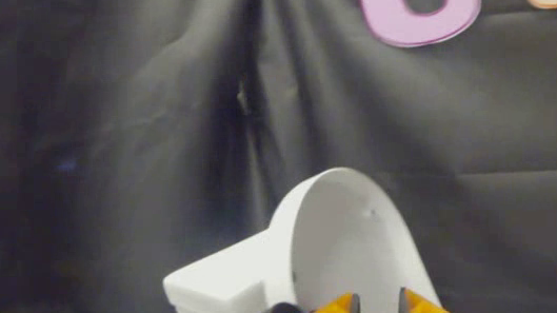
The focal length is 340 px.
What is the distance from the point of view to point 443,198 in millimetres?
679

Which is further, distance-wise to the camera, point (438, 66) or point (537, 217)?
point (438, 66)

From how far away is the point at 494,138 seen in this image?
0.595 m

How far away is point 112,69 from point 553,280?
1016 millimetres

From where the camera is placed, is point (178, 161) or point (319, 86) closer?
point (178, 161)

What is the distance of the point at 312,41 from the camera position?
0.827 m

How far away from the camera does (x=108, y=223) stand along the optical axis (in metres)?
0.511

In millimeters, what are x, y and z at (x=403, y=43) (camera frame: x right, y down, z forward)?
(267, -296, 702)

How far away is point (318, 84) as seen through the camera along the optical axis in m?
0.824

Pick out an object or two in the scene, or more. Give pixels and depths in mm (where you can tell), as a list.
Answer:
- tank [219,294]: 280 mm
- wall [118,89]: 557 mm
- toilet lid [345,239]

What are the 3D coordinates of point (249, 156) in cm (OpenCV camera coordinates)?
(-6.8, 0.0, 78.3)

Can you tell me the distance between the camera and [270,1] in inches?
32.47

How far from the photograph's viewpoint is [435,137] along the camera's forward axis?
2.215 feet

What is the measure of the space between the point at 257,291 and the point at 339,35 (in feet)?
2.328

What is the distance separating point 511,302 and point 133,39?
3.381ft

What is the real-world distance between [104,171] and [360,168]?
55.4 centimetres

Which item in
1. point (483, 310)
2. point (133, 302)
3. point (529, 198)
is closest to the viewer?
point (133, 302)

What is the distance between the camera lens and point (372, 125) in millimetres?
767
